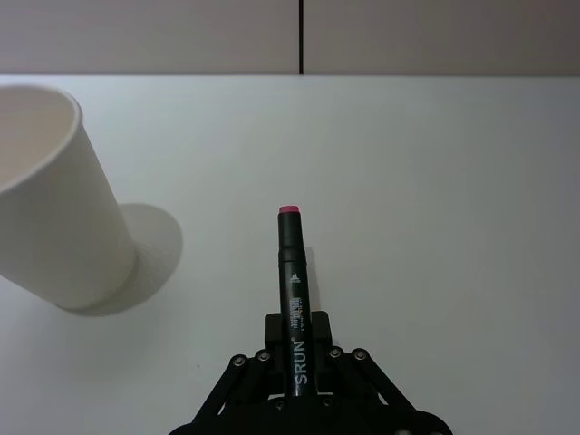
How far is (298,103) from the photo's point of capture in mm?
346

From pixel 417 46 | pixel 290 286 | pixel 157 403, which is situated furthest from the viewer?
pixel 417 46

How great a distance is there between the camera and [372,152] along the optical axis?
312 millimetres

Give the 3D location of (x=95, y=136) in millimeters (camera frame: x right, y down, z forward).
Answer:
(-182, -77, 333)

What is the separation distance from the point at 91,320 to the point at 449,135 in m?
0.324

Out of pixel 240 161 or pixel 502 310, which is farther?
pixel 240 161

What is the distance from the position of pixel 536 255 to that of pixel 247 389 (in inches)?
9.45

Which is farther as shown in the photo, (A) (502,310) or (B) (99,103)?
(B) (99,103)

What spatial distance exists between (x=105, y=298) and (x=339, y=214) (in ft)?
0.595

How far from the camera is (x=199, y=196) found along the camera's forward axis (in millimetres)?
292

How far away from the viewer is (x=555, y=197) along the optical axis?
0.934ft

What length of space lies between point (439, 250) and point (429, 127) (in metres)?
0.125

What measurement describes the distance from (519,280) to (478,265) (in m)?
0.030

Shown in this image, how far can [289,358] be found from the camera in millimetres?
151

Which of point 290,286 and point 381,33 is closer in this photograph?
point 290,286

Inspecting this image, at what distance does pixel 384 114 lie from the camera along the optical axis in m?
0.336

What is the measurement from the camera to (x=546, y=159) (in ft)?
0.997

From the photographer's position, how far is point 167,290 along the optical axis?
251 millimetres

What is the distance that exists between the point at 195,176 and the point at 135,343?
139 millimetres

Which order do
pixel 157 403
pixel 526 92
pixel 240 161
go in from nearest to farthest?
pixel 157 403 → pixel 240 161 → pixel 526 92

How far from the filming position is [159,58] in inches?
16.29

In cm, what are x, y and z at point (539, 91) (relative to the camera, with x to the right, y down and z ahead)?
(24.5, -12.4, 34.6)

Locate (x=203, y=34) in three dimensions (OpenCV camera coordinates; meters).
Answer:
(-0.094, -0.200, 0.388)
